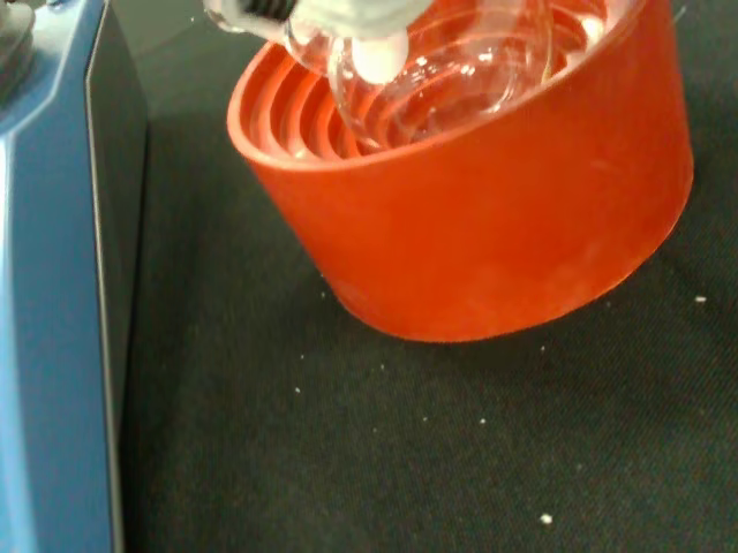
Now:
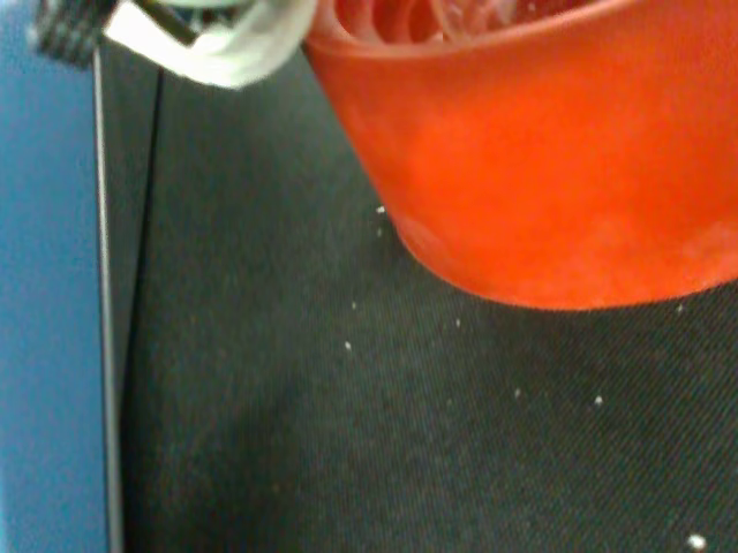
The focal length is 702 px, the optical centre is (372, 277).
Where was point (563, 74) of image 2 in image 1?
[430, 182]
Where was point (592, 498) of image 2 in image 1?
[475, 494]
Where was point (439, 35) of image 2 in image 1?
[354, 142]
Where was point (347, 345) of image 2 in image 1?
[297, 390]
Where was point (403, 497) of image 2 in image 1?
[338, 506]
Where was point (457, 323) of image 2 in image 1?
[381, 366]
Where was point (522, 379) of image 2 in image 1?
[429, 408]
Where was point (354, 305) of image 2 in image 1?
[302, 356]
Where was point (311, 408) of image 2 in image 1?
[268, 442]
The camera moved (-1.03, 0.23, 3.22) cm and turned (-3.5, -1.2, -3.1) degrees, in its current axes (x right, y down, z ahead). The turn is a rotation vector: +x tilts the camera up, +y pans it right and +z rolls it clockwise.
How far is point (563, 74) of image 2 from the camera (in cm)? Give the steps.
In image 1: (430, 182)
Lens distortion: small
Corrected for the turn = (430, 182) rotated by (3.5, 1.2, 3.1) degrees = (452, 141)
Parallax in x = 452 - 563 = -111 px
Pixels from centre = 452 - 372 = 80 px
Depth = (focal length × move right - pixels from centre × move ahead) / parallax = (702 × (-1.03) - 80 × 3.22) / (-111) = (-723.06 - 257.6) / (-111) = -980.66 / (-111) = 8.8 cm
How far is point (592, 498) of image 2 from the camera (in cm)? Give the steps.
In image 1: (475, 494)
Lens distortion: small
Corrected for the turn = (475, 494) rotated by (3.5, 1.2, 3.1) degrees = (478, 454)
Parallax in x = 478 - 592 = -114 px
Pixels from centre = 478 - 372 = 106 px
Depth = (focal length × move right - pixels from centre × move ahead) / parallax = (702 × (-1.03) - 106 × 3.22) / (-114) = (-723.06 - 341.32) / (-114) = -1064.38 / (-114) = 9.3 cm
